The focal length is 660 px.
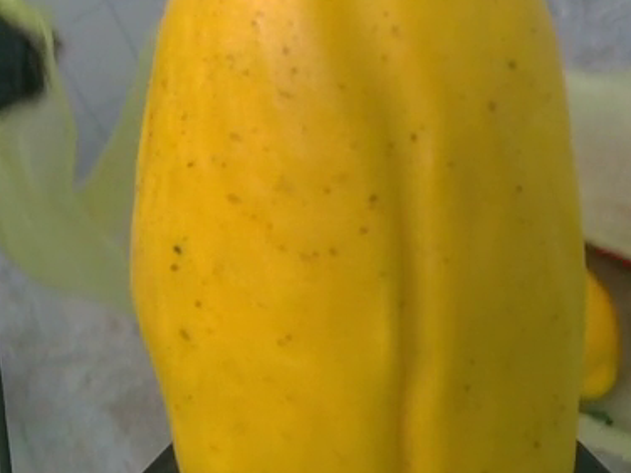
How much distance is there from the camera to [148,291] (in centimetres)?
6.2

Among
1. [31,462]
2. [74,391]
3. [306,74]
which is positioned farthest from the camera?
[74,391]

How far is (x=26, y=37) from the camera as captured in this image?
0.151 meters

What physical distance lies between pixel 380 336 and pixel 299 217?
0.012 meters

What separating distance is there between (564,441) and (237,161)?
0.135 feet

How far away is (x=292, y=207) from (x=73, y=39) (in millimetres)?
620

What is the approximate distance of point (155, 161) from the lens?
0.061m

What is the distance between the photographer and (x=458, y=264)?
0.185 ft

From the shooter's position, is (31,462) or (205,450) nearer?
(205,450)

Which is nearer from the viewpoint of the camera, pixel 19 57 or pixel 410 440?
pixel 410 440

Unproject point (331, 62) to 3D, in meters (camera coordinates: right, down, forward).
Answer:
(0.001, -0.014, 0.053)

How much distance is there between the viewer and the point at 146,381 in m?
0.430

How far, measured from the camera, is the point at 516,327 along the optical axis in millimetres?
59

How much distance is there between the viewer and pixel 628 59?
0.517m

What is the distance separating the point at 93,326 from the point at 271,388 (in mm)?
454

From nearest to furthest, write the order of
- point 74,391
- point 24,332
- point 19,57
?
1. point 19,57
2. point 74,391
3. point 24,332

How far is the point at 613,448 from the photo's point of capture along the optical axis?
311mm

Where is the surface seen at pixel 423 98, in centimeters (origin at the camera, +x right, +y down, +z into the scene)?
(0.9, -1.2, 5.5)

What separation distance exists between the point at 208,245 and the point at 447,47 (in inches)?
1.05

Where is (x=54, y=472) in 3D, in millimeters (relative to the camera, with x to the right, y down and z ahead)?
(-151, 136, 404)

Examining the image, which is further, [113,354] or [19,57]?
[113,354]

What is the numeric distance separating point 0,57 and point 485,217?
0.133 metres

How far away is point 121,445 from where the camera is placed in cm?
40.2
